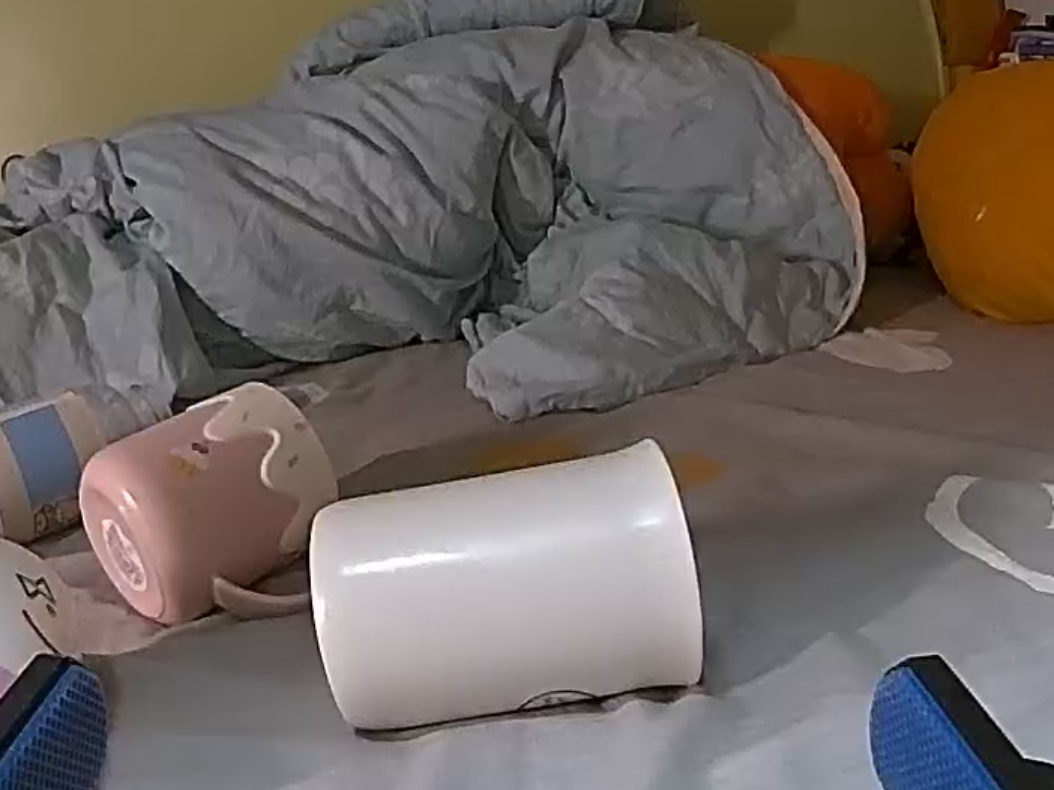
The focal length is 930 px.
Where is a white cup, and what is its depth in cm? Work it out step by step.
Location: (545, 584)
Endpoints: (313, 614), (694, 559)
Size in pixels = sqrt((694 - 313)**2 + (614 - 559)**2) = 385 px
True size ~ 11.0 cm
Depth = focal length * true size / size in pixels = 930 * 11.0 / 385 = 26.6 cm
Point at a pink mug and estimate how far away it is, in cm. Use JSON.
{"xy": [194, 503], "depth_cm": 35.2}
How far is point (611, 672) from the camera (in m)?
0.263
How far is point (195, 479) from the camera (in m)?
0.357
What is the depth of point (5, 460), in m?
0.447
